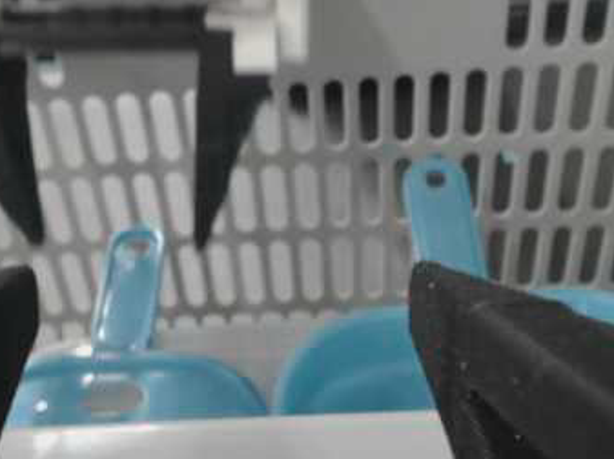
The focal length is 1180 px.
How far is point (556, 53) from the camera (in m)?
0.48
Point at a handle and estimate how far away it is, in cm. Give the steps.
Pixel: (128, 286)
Edge pixels: (101, 284), (159, 296)
Size in pixels = sqrt((159 - 101)^2 + (296 - 284)^2) = 59 px
Physical size: about 2.5 cm
Distance = focal length * physical size / size in pixels = 1180 * 2.5 / 59 = 50.0 cm
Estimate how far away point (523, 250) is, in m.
0.54
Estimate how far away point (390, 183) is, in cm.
51.1
